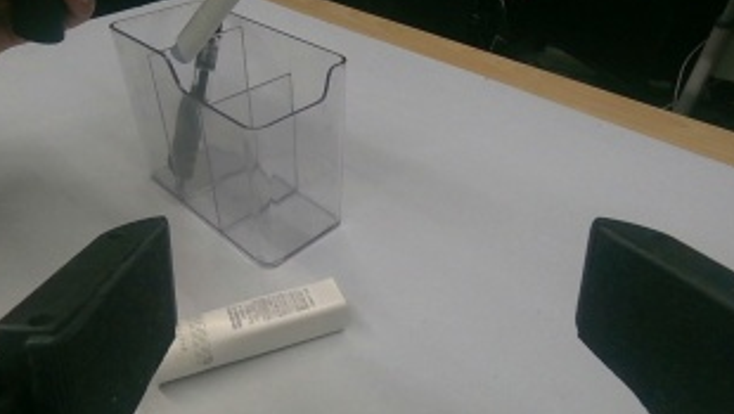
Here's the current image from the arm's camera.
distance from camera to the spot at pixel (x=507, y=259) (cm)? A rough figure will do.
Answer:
29
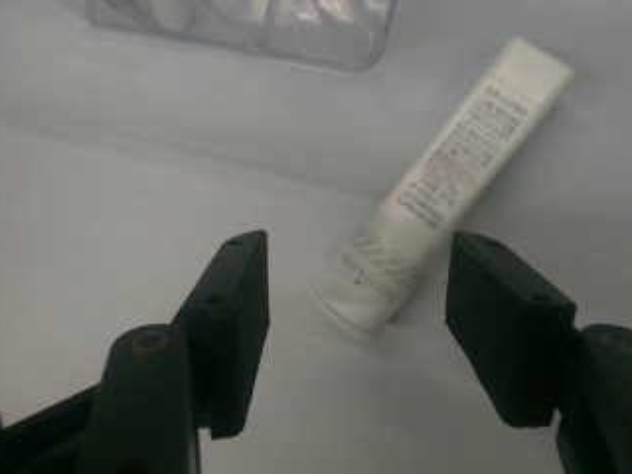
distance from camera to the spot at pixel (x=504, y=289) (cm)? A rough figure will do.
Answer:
8
